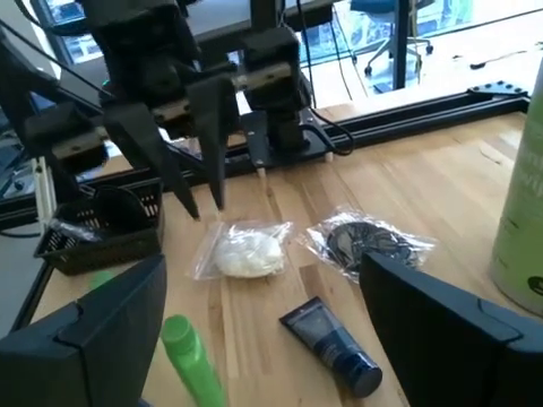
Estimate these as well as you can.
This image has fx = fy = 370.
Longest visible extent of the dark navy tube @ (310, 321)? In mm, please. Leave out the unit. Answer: 98
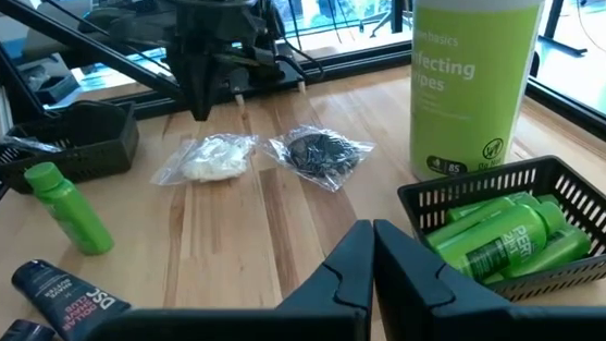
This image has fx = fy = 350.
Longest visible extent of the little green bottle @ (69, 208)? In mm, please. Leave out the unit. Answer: 99
